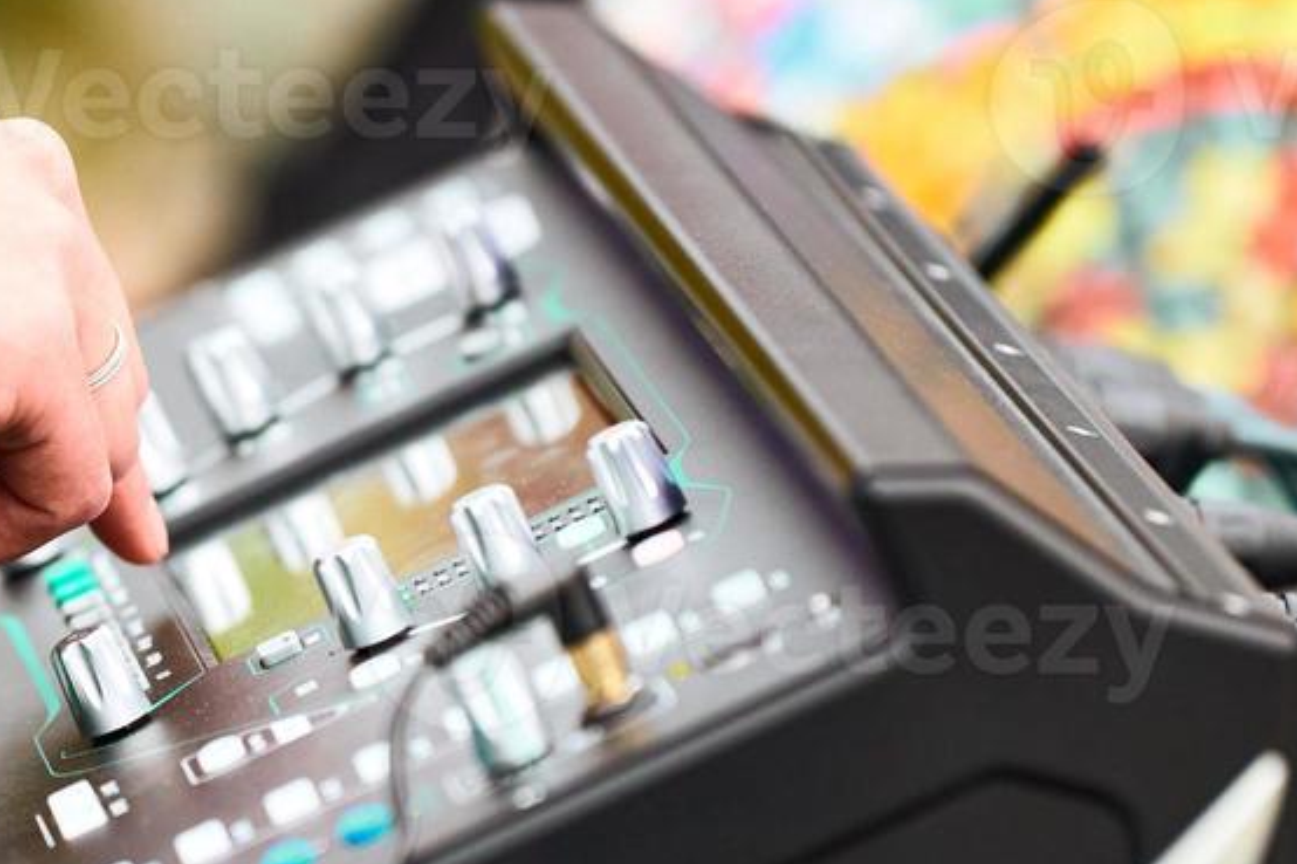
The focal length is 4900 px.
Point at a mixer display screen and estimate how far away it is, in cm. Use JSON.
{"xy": [394, 511], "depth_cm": 104.1}
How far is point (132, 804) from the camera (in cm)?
96.8
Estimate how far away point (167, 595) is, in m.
1.042
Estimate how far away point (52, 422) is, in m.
0.962
